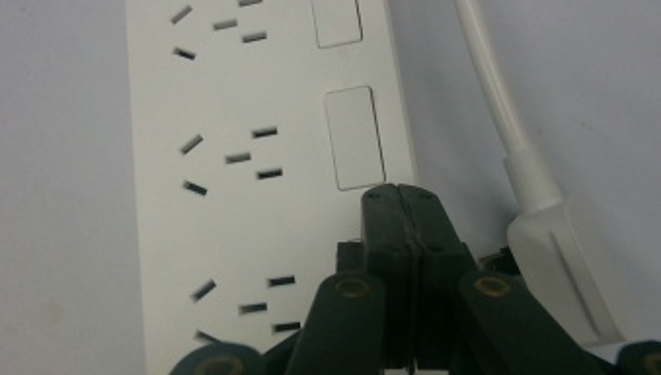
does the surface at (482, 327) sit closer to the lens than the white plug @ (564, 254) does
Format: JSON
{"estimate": true}
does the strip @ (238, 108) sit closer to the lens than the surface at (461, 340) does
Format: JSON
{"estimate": false}
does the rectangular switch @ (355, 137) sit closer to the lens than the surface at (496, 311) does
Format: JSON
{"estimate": false}
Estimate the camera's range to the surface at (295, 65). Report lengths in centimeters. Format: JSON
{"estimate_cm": 13.0}
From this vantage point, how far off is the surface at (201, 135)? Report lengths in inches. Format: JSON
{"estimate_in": 5.2}
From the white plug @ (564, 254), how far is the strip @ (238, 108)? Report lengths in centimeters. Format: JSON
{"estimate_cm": 9.9}
